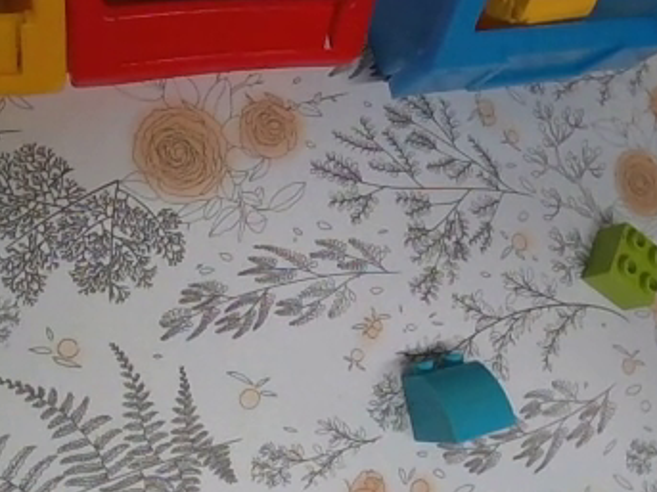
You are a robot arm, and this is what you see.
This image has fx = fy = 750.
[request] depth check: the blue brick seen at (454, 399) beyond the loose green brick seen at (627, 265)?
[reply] no
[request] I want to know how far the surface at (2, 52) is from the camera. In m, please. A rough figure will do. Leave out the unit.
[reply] 0.24
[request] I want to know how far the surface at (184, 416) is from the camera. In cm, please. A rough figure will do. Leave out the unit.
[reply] 28
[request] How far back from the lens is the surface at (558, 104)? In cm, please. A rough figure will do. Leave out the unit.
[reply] 40
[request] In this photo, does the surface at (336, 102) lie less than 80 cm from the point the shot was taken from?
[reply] yes
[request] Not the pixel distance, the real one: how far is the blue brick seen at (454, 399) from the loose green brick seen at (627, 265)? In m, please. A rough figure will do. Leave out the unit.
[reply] 0.13
